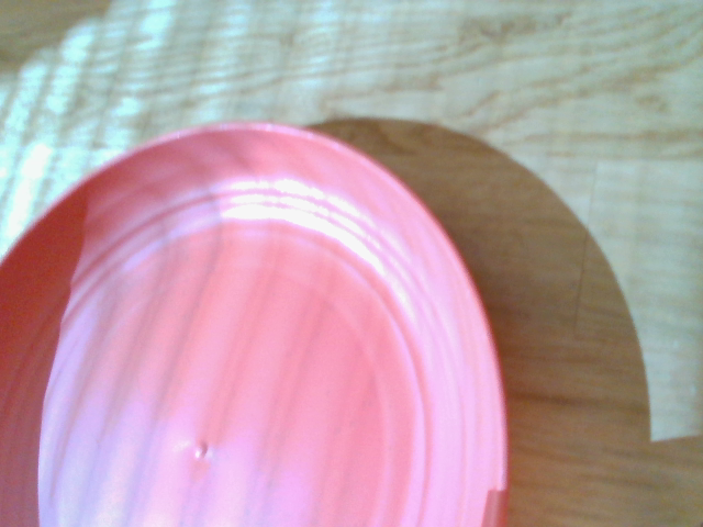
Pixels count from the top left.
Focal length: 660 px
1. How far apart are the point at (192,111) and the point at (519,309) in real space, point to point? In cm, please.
about 16 cm
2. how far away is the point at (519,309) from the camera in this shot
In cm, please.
about 21 cm
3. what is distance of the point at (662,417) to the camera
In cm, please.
about 18 cm
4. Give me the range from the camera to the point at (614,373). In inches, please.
about 8 in
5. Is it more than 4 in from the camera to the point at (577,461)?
yes
